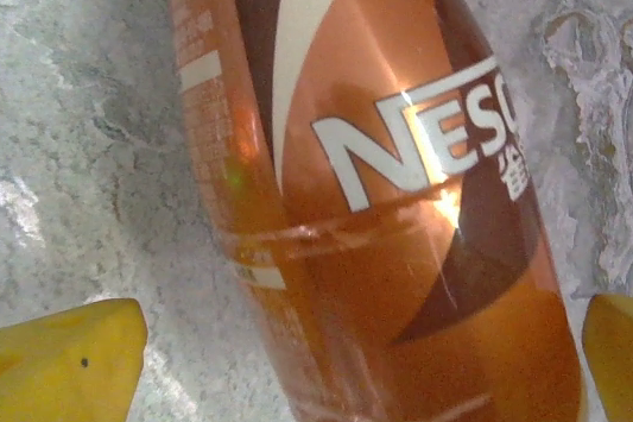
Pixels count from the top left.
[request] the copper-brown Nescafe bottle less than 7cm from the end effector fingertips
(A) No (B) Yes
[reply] B
